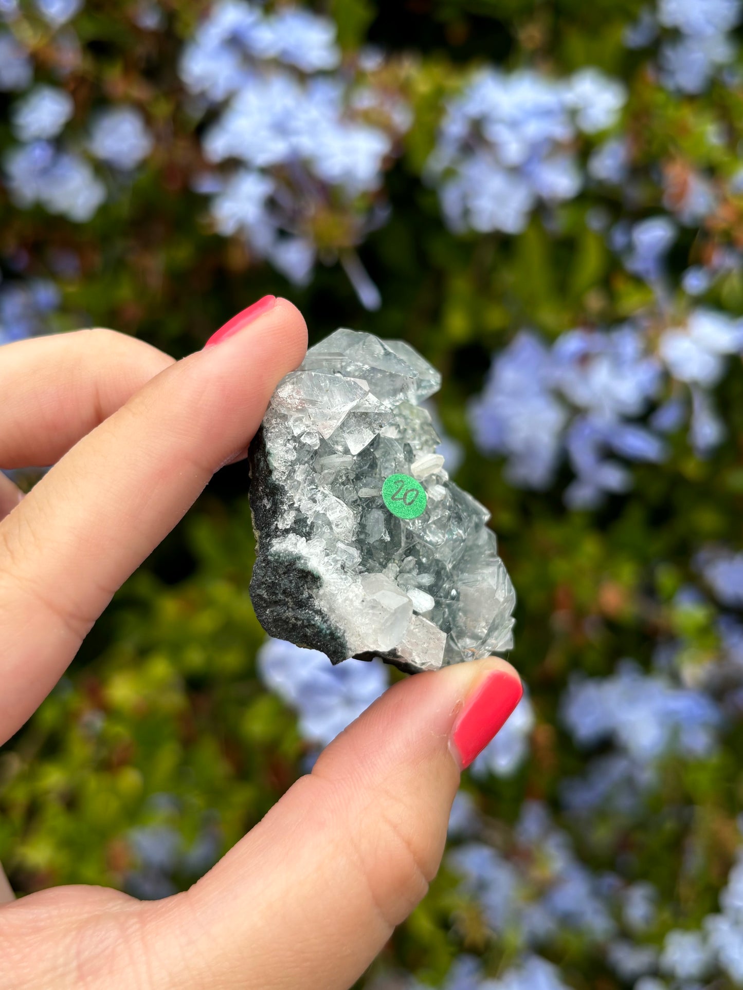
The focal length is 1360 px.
Grasp planning: width of the flower cluster at (517, 144)?
A) 13.4 centimetres B) 7.5 centimetres C) 23.8 centimetres

B) 7.5 centimetres

distance camera the flower cluster at (517, 144)
A) 30.6 centimetres B) 48.5 centimetres C) 76.8 centimetres

B) 48.5 centimetres

